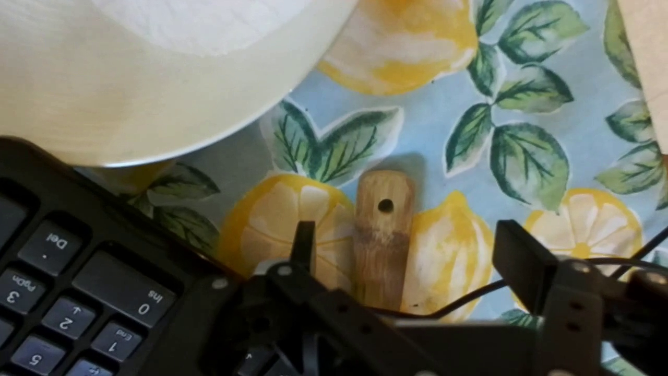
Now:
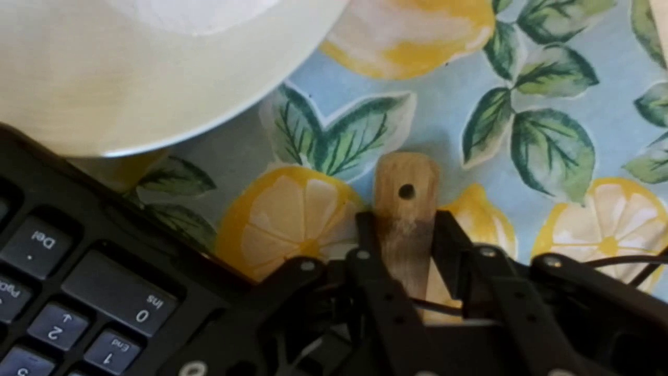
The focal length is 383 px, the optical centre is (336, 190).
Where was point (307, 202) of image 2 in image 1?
[302, 206]
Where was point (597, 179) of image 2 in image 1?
[571, 190]
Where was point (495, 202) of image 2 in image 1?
[476, 209]
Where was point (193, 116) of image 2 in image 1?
[200, 130]
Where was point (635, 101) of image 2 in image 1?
[607, 118]
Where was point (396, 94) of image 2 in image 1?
[385, 109]
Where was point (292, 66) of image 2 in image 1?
[290, 84]
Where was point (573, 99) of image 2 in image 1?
[549, 114]
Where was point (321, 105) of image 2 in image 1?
[316, 118]
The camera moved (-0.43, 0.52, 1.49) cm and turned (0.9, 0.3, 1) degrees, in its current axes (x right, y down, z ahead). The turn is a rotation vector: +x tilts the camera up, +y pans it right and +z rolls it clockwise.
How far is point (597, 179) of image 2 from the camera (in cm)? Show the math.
Same point in image 1: (571, 190)
Lens distortion: small
Corrected for the turn = (571, 190) rotated by (-0.9, -0.3, -1) degrees = (568, 192)
Disparity in x = 568 - 597 = -29 px
Pixels from centre = 568 - 336 = 232 px
Depth = (focal length · move right - pixels from centre · move ahead) / disparity = (383 · (-0.43) - 232 · 1.49) / (-29) = (-164.69 - 345.68) / (-29) = -510.37 / (-29) = 17.6 cm
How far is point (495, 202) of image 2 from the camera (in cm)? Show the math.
Same point in image 1: (476, 209)
Lens distortion: small
Corrected for the turn = (476, 209) rotated by (-0.9, -0.3, -1) degrees = (474, 213)
Disparity in x = 474 - 495 = -21 px
Pixels from centre = 474 - 336 = 138 px
Depth = (focal length · move right - pixels from centre · move ahead) / disparity = (383 · (-0.43) - 138 · 1.49) / (-21) = (-164.69 - 205.62) / (-21) = -370.31 / (-21) = 17.6 cm
